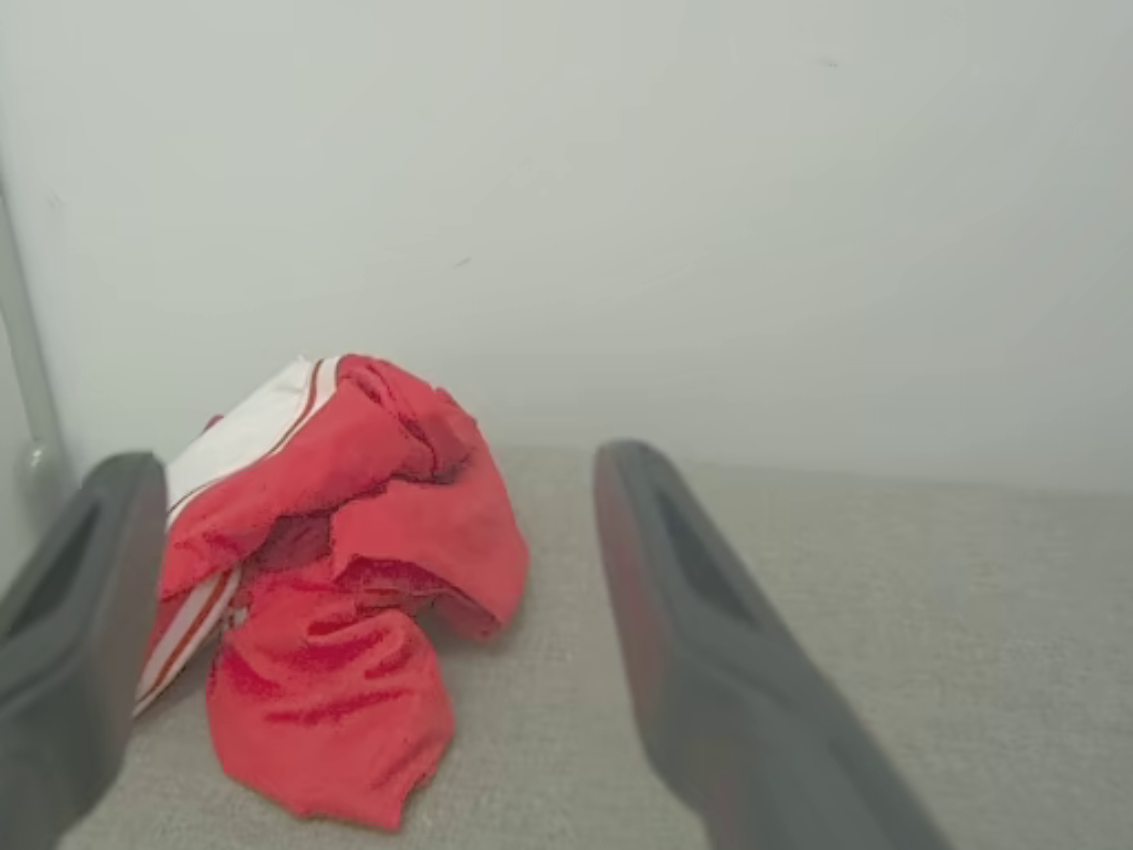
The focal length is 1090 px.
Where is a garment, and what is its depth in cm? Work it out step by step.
Pixel: (339, 581)
Edges: (228, 774), (423, 382)
Size in the image = sqrt((423 - 228)^2 + (774 - 382)^2) = 438 px
Physical size: about 14.7 cm
Depth = focal length * physical size / size in the image = 1090 * 14.7 / 438 = 36.6 cm
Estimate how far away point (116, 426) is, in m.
0.824
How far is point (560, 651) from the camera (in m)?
0.373
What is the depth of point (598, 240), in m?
0.659
